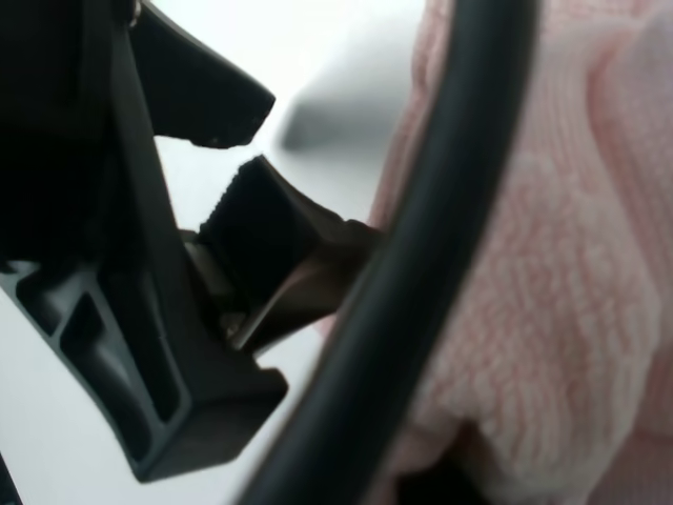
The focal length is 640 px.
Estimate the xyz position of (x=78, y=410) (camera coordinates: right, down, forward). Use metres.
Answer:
(-0.148, 0.089, 0.369)

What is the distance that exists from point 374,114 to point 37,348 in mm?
331

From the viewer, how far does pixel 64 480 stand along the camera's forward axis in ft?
1.293

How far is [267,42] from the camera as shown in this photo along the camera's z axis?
0.218m

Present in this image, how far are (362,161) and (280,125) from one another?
0.042m

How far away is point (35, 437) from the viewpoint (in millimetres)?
436

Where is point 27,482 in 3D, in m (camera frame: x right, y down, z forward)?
(-0.219, 0.161, 0.455)

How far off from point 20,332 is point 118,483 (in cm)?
16.9

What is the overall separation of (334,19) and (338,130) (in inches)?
1.28

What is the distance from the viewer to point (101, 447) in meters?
0.346

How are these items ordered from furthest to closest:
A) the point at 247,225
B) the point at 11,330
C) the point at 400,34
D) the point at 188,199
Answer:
the point at 11,330 > the point at 188,199 > the point at 400,34 > the point at 247,225

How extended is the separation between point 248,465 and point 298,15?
0.159 meters

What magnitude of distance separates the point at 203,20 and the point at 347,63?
0.086 metres

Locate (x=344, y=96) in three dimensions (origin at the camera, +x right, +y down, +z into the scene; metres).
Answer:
(0.002, -0.047, 0.190)

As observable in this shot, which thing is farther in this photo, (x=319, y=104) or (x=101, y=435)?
(x=101, y=435)

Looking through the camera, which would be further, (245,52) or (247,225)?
(245,52)

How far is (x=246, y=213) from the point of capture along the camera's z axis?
0.118 metres

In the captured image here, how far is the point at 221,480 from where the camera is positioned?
25.5 cm

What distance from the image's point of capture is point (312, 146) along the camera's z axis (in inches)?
7.97

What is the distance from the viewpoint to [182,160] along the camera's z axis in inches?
10.44

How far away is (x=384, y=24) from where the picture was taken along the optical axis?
17.6 centimetres

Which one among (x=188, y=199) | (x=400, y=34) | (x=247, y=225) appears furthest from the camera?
(x=188, y=199)

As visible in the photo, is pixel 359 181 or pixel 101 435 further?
pixel 101 435
